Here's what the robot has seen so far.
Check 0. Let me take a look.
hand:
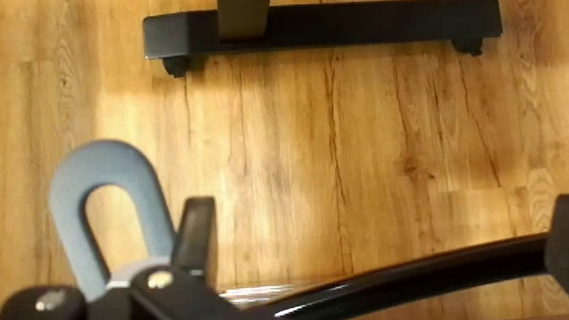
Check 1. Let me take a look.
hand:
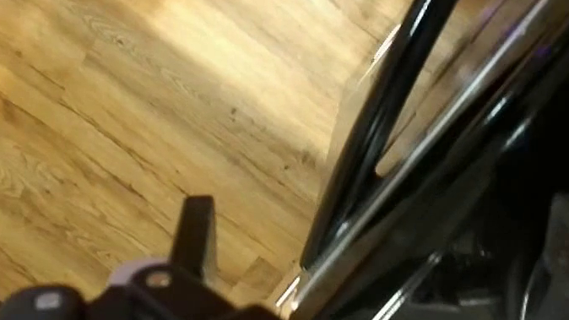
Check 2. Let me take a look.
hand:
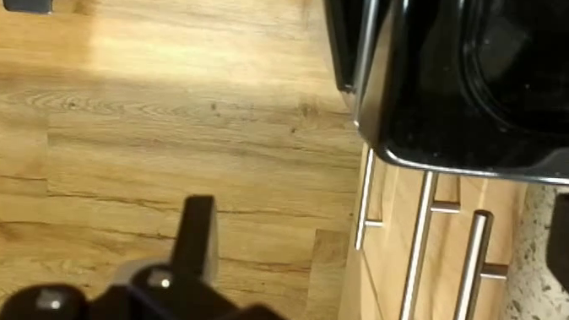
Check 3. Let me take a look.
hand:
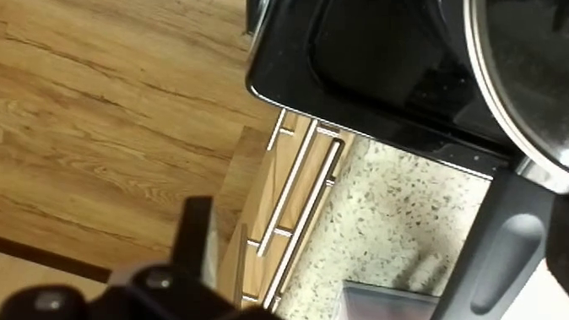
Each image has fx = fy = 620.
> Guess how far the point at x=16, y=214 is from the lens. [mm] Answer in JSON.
{"estimate_mm": 1412}
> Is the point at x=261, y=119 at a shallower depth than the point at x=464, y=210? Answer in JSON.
{"estimate": false}
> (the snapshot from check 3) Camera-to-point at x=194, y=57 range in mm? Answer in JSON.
{"estimate_mm": 1257}
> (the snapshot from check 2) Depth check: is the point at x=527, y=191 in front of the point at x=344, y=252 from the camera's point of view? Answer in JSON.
{"estimate": true}
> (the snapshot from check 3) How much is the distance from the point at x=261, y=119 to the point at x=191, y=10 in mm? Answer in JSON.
{"estimate_mm": 266}
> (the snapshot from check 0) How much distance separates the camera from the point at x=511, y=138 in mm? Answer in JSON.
{"estimate_mm": 1221}
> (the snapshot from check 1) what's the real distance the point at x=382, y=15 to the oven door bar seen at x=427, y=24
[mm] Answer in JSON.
{"estimate_mm": 828}
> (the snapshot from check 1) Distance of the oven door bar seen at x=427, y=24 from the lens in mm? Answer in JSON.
{"estimate_mm": 331}
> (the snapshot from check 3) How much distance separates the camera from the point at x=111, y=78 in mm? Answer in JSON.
{"estimate_mm": 1276}
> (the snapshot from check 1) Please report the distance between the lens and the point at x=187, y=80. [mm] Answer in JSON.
{"estimate_mm": 1206}
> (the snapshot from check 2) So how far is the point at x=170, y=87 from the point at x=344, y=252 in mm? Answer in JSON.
{"estimate_mm": 452}
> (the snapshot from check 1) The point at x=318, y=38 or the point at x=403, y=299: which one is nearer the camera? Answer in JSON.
{"estimate": "point at x=403, y=299"}
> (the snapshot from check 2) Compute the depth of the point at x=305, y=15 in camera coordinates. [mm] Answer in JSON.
{"estimate_mm": 1080}
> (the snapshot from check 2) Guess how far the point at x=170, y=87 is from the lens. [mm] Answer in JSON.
{"estimate_mm": 1114}
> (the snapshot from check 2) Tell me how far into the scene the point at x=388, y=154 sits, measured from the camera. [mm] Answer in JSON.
{"estimate_mm": 214}
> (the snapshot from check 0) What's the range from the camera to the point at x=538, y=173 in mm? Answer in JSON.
{"estimate_mm": 1217}
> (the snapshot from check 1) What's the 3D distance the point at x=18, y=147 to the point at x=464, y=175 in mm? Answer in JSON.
{"estimate_mm": 1196}
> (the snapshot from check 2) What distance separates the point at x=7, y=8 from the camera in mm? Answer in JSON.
{"estimate_mm": 995}
